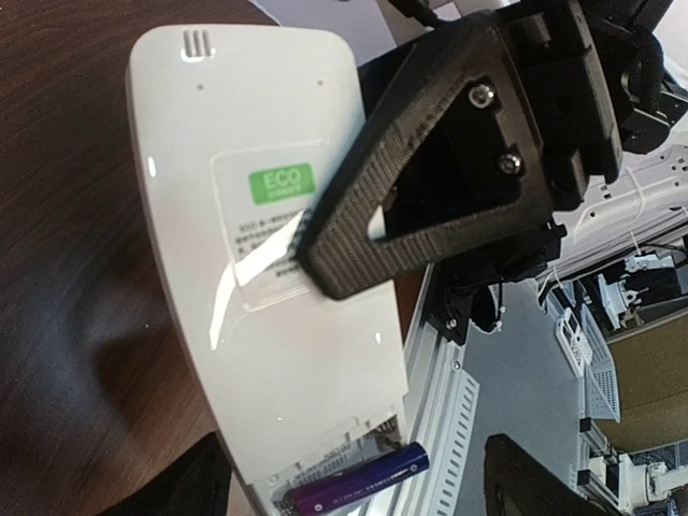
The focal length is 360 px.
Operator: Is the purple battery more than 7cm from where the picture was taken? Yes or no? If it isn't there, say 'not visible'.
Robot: Yes.
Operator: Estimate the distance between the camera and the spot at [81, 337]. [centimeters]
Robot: I'd say 17.1cm.
